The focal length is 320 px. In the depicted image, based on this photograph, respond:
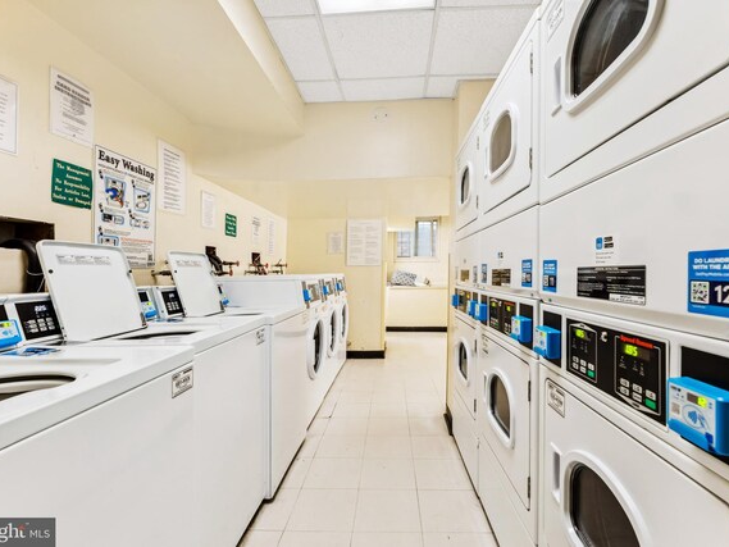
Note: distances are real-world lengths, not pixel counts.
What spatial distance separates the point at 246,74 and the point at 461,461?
2638 mm

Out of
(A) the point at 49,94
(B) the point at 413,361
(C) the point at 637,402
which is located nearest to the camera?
(C) the point at 637,402

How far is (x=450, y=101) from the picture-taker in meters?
2.63

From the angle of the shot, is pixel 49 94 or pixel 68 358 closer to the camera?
pixel 68 358

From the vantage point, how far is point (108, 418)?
68 centimetres

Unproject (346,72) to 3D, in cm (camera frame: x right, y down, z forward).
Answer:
(-12, -143, 231)

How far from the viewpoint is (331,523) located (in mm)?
1502

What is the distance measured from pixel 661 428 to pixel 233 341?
1243mm

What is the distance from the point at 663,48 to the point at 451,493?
1938mm

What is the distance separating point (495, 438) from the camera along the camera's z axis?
52.5 inches

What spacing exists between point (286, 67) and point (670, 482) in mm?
2716

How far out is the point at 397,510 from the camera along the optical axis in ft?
5.16

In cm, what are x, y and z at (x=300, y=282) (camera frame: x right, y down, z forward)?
(-42, 6, 214)

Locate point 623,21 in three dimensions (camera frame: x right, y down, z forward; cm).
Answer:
(53, -52, 64)

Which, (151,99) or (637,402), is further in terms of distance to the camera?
(151,99)

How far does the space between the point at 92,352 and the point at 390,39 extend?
2152 millimetres

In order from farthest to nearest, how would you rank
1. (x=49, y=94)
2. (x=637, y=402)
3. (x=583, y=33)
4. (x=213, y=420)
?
(x=49, y=94)
(x=213, y=420)
(x=583, y=33)
(x=637, y=402)

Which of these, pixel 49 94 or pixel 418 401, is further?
pixel 418 401

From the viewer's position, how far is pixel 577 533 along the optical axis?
2.55ft

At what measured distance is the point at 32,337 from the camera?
1082 mm

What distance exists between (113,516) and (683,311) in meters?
1.10

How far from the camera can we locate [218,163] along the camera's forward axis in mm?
2559

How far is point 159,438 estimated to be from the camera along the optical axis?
2.68ft
